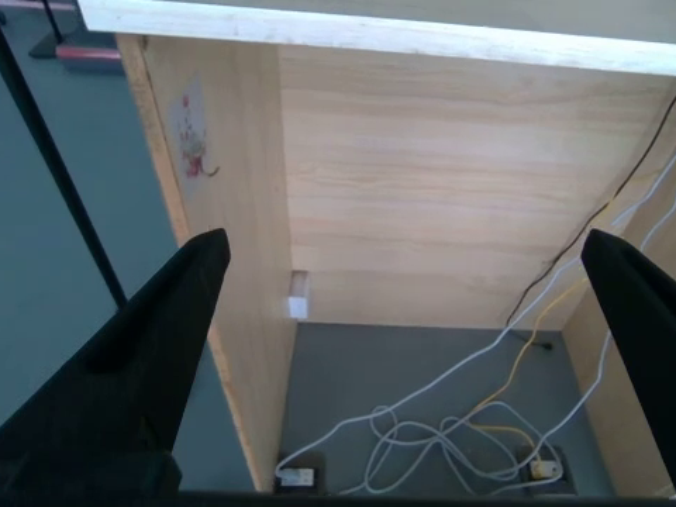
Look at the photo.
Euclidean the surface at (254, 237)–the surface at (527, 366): 84 centimetres
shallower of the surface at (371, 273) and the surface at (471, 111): the surface at (471, 111)
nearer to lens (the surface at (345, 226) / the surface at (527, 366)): the surface at (345, 226)
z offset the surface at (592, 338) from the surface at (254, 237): 44 centimetres
